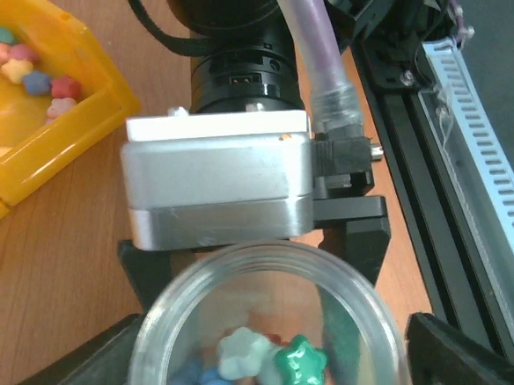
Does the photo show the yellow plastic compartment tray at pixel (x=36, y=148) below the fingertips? no
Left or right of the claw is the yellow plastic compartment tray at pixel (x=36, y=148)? left
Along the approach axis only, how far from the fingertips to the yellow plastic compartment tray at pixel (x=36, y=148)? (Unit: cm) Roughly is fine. 16 cm
